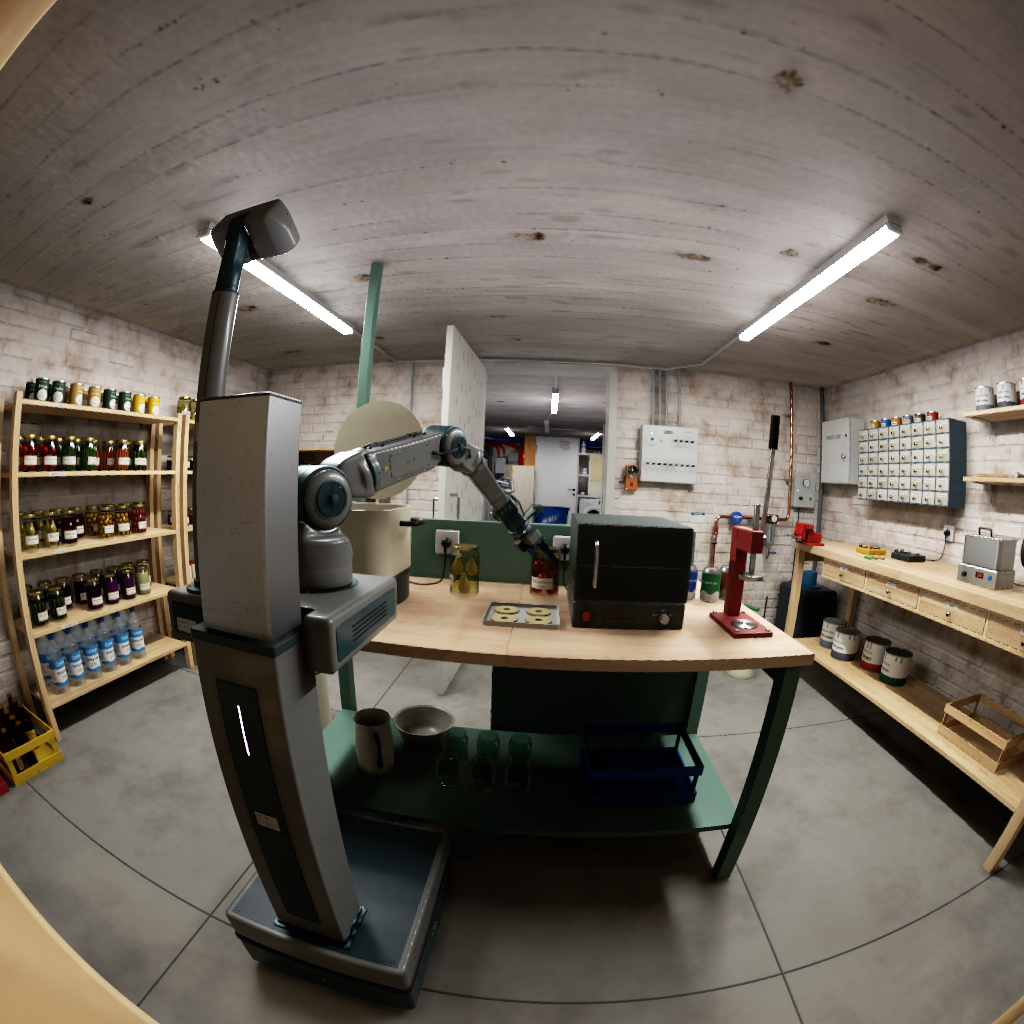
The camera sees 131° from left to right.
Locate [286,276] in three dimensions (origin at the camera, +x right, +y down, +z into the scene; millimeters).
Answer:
(-973, -1017, 1579)

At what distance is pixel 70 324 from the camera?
1.327 m

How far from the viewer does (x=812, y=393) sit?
9.615 ft

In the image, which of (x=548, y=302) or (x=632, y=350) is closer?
(x=548, y=302)

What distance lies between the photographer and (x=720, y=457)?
3.041 metres

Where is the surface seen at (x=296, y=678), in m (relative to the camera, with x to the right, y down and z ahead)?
(-0.311, 0.240, 0.565)

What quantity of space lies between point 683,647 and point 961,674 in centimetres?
200.9

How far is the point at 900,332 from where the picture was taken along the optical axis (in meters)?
1.519

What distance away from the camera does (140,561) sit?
195.0 centimetres

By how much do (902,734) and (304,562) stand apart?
2.762 meters

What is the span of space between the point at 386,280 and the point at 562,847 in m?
2.321

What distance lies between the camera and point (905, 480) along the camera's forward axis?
183.7 cm

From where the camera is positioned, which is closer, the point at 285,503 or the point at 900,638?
the point at 285,503

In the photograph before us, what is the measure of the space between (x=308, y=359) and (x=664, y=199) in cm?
281.7

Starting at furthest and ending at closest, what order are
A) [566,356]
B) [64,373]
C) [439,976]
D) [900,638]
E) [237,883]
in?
[566,356], [900,638], [64,373], [237,883], [439,976]

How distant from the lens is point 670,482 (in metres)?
3.002

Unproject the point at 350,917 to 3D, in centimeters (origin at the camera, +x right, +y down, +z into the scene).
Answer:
(-33.5, 84.2, 61.5)

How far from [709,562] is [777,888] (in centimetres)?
246.3

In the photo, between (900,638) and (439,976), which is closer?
(439,976)

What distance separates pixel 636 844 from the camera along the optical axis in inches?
46.79

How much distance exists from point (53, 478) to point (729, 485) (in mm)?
4223

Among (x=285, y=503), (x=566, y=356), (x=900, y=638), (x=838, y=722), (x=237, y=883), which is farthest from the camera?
(x=566, y=356)

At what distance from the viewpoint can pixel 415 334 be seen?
100.07 inches
